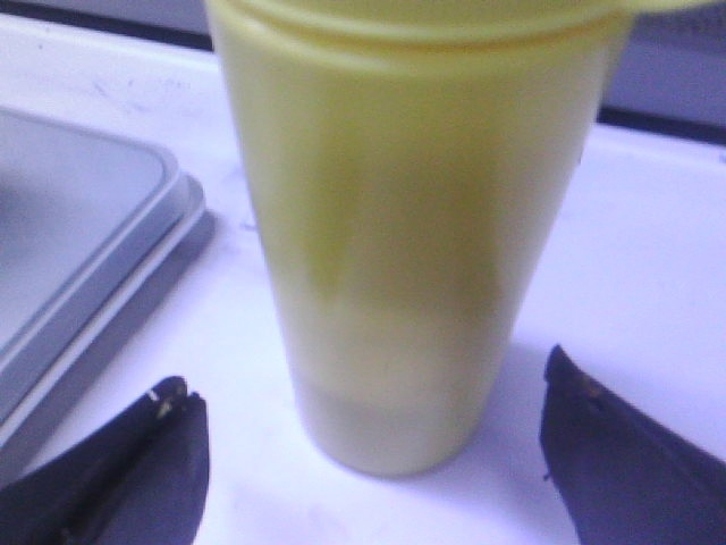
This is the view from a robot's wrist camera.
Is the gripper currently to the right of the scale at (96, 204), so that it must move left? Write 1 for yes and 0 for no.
1
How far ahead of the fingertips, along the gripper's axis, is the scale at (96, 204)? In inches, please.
3.9 inches
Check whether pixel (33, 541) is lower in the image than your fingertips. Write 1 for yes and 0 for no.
1
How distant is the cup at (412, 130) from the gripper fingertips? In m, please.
0.064 metres
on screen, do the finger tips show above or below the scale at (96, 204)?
below
